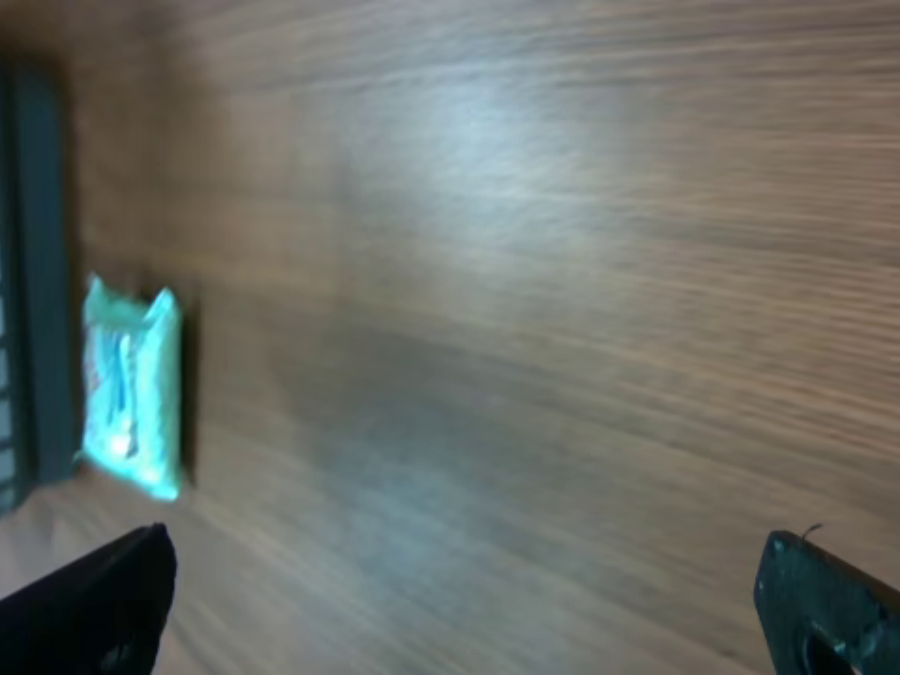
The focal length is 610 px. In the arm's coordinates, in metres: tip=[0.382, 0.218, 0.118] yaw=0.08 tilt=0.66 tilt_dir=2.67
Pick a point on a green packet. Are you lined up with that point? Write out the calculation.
Green packet: at (130, 329)
Spot straight below the gripper: (679, 411)
Gap right in the picture ~ -0.303 m
Gap up in the picture ~ 0.012 m
Picture right, in the arm's axes = (cos(yaw), sin(yaw)) = (cos(0.08), sin(0.08)) = (0.997, 0.080)
Picture up, in the arm's axes = (-sin(yaw), cos(yaw)) = (-0.080, 0.997)
Move = gap right * picture right + gap up * picture up = -0.303 * (0.997, 0.080) + 0.012 * (-0.080, 0.997) = (-0.303, -0.012) m
New position = tip + move = (0.382, 0.218) + (-0.303, -0.012) = (0.079, 0.206) m
Distance to move = sqrt((-0.303)**2 + (-0.012)**2) = 0.303 m
Lined up (within 0.02 m)? 0.303 >= 0.02, so no
